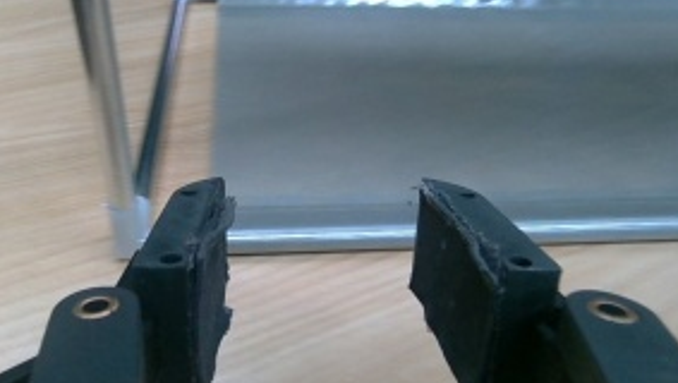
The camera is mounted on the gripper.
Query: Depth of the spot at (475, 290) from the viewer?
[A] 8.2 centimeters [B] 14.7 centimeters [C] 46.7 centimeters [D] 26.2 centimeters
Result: [A]
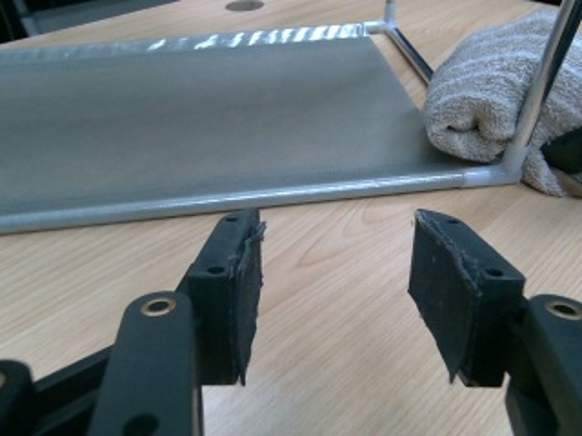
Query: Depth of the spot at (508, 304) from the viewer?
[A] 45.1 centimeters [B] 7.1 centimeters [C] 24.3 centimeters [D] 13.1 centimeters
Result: [B]
